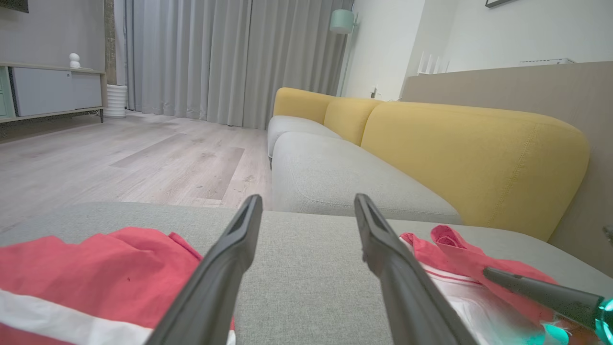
distance camera to the spot at (389, 87): 6.6 feet
distance camera to the spot at (554, 26): 3.4 feet
distance camera to the spot at (431, 260): 1.0 feet
distance camera to the spot at (371, 329): 0.7 feet
distance camera to the spot at (308, 88): 11.4 feet
distance camera to the spot at (284, 18): 10.3 feet
